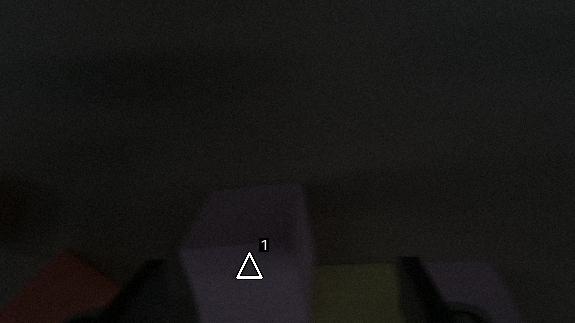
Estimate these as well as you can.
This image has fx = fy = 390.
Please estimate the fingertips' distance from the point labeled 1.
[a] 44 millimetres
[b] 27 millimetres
[a] 44 millimetres
